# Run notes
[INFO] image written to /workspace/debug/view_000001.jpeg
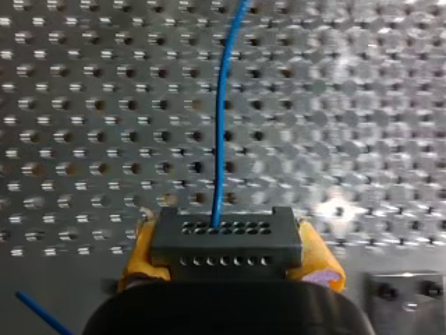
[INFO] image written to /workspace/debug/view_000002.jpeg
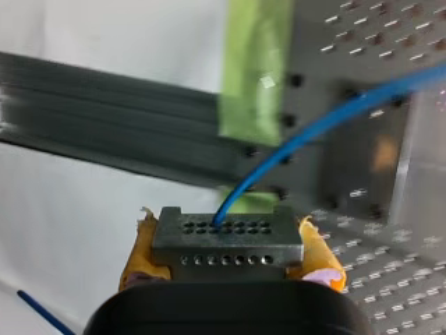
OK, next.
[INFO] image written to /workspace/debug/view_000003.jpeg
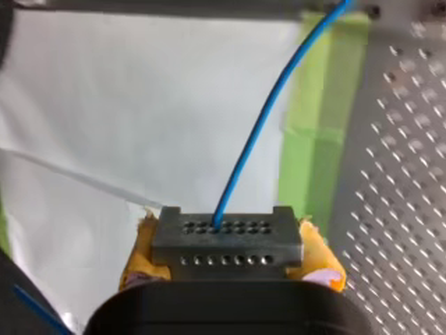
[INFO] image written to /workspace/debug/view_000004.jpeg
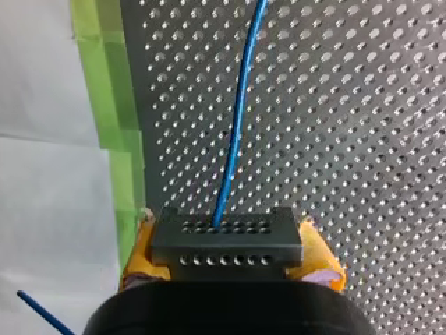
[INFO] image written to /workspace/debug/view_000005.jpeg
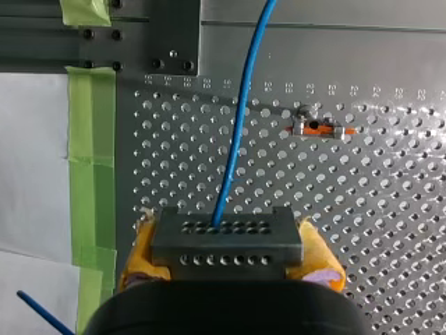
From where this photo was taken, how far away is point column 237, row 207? 43 cm, roughly.
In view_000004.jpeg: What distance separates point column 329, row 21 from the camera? Approximately 38 cm.
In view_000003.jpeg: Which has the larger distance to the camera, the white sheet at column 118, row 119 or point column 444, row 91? The white sheet at column 118, row 119 is further.
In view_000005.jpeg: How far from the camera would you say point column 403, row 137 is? Maybe 40 cm.
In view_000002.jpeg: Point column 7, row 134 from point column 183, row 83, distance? Somewhere around 23 cm.
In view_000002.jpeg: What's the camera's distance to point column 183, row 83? It's about 35 cm away.
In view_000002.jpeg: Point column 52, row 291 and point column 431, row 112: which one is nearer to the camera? Point column 431, row 112 is closer to the camera.
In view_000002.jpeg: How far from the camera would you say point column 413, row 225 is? About 30 cm.
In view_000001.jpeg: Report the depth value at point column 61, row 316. Depth: 26 cm.
